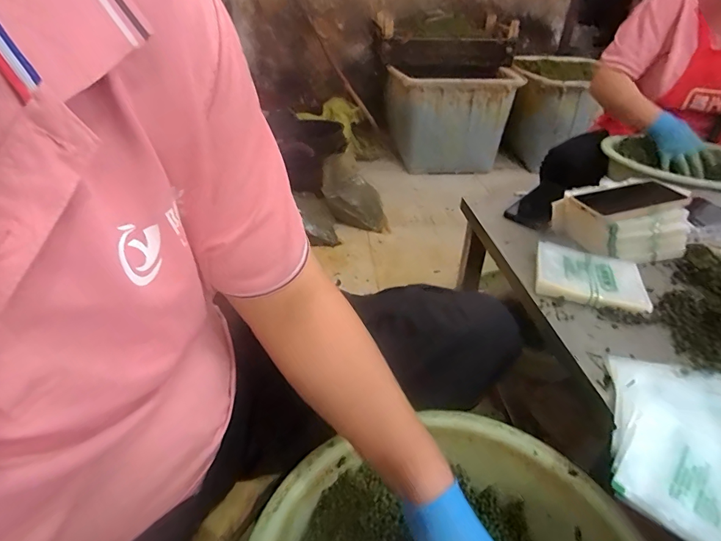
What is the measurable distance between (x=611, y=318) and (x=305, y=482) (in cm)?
42.9

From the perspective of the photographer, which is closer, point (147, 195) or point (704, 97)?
point (147, 195)

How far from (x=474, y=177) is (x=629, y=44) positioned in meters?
1.113

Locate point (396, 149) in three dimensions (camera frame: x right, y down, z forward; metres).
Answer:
(0.206, -0.686, 2.333)

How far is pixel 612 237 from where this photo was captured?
0.622 m

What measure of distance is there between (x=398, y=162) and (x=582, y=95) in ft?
3.109

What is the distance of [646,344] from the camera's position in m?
0.493

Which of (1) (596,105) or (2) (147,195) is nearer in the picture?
(2) (147,195)

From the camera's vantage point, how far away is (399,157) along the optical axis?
2.313m

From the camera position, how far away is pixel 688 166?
1026 mm

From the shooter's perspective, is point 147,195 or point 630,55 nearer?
point 147,195

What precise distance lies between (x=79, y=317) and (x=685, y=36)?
150.6 centimetres

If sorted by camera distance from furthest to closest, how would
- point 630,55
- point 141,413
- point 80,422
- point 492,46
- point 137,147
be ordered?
point 492,46 → point 630,55 → point 141,413 → point 80,422 → point 137,147

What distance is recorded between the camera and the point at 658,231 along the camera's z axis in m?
0.641

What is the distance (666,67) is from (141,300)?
1465 millimetres

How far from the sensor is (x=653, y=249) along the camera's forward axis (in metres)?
0.655

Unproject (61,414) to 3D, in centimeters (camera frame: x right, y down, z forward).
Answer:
(-15.3, 7.4, 21.1)

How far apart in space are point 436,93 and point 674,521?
1985 millimetres

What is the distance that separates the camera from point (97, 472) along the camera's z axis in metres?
0.260

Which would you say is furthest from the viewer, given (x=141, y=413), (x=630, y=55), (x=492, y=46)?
(x=492, y=46)

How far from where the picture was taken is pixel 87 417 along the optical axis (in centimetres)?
22.8

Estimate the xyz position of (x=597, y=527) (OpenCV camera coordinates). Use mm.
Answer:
(241, 261, 417)

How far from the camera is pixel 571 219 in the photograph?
671 mm
